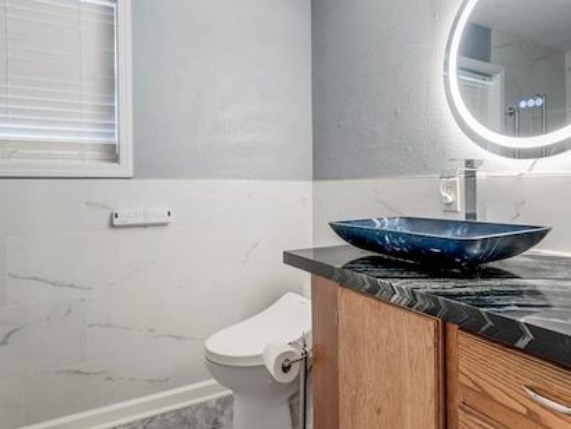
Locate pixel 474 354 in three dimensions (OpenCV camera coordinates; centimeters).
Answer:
(34, 25, 73)

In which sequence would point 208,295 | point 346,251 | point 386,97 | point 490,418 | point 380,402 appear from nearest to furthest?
1. point 490,418
2. point 380,402
3. point 346,251
4. point 386,97
5. point 208,295

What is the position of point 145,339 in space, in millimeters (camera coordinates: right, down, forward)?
(-643, 579, 2058)

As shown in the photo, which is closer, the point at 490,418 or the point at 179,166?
the point at 490,418

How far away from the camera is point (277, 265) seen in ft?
7.61

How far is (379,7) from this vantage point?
179 cm

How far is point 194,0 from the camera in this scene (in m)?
2.05

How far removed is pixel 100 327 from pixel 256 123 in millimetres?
1219

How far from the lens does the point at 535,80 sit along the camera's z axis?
1.22 metres

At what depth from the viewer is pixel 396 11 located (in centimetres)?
170

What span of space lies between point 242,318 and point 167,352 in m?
0.38

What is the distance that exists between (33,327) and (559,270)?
1956 millimetres

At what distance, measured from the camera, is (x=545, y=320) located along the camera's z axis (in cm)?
62

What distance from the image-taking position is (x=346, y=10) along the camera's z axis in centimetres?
202

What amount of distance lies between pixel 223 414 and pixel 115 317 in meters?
0.67

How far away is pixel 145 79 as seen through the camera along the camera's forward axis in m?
1.98

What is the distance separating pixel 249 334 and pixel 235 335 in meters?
0.06

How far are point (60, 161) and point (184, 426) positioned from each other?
4.24 feet

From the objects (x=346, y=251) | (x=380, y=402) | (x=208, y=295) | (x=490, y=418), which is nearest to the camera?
(x=490, y=418)

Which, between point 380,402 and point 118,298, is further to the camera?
point 118,298

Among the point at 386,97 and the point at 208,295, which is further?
the point at 208,295

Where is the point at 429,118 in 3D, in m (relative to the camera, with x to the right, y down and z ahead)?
(0.57, -0.38, 1.58)

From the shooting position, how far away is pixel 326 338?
125cm
